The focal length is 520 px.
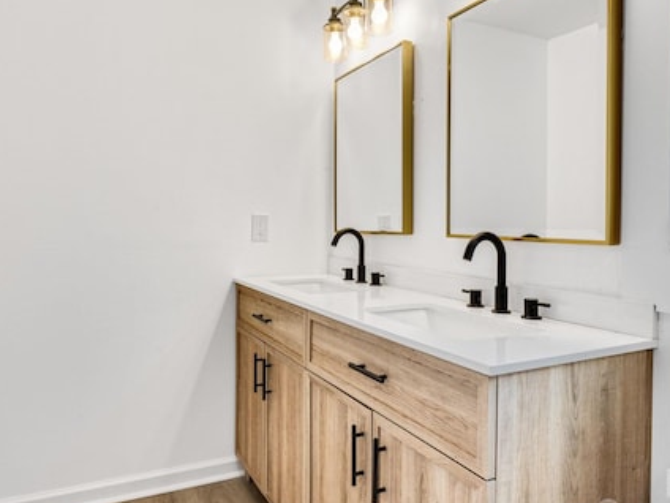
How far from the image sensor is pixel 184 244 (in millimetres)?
2226

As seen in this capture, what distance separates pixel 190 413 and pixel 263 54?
163cm

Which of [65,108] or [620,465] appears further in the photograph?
[65,108]

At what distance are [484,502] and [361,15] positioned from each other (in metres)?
1.83

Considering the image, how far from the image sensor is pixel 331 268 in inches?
99.7

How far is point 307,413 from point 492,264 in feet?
2.43

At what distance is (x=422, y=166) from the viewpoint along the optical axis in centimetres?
194

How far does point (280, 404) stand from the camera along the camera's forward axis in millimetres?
1875

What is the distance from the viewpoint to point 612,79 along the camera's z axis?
4.06 ft

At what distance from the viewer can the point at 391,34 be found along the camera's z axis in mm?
2091

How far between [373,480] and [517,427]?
456 mm

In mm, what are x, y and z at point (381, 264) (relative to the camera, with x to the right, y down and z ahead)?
(194, 53, 2183)

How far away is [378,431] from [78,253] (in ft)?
4.66

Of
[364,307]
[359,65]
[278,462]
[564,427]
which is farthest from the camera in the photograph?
[359,65]

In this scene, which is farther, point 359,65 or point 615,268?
point 359,65

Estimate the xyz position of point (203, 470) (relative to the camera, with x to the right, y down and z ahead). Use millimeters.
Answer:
(-574, 947, 2301)

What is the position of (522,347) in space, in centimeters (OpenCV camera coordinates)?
(38, 19, 108)

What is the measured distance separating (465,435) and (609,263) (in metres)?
0.60

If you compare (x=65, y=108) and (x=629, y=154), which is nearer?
(x=629, y=154)

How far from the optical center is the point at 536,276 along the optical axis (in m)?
1.48

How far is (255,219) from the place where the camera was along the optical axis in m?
2.36

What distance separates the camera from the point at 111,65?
2.06m

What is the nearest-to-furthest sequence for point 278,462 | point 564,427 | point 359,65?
point 564,427, point 278,462, point 359,65
